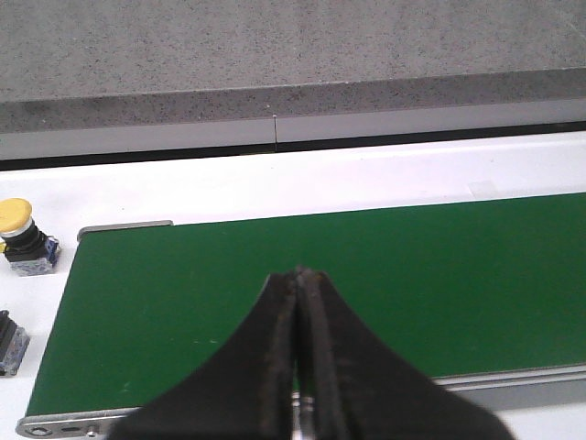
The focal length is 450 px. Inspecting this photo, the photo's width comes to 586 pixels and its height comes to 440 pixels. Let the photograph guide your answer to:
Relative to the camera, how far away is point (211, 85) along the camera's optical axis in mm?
485

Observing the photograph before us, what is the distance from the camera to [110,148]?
0.538 meters

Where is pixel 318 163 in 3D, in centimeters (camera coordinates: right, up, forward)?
(2.9, 4.3, 53.7)

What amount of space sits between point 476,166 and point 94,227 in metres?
0.414

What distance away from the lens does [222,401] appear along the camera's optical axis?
6.1 cm

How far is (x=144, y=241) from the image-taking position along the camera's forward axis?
0.374 m

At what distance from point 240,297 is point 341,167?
0.806 feet

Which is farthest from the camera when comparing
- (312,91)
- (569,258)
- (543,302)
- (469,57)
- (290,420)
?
(469,57)

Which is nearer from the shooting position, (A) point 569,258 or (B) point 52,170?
(A) point 569,258

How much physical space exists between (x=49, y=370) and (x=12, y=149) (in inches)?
12.99

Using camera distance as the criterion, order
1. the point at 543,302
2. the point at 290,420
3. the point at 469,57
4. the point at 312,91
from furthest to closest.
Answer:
the point at 469,57 → the point at 312,91 → the point at 543,302 → the point at 290,420

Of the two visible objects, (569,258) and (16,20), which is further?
(16,20)

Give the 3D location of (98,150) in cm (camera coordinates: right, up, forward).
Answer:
(-23.4, 5.8, 53.9)

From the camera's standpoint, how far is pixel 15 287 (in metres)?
0.423

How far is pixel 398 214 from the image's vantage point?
1.276 feet

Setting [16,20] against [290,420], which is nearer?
[290,420]

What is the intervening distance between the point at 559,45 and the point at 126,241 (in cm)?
53.4

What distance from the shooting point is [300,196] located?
50.0 centimetres

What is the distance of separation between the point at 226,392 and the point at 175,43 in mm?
554

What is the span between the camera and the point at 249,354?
0.074 meters

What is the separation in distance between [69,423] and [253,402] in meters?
0.277

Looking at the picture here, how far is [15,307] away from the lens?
409 mm

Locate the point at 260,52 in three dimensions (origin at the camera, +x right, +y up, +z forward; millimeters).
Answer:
(-40, 174, 533)
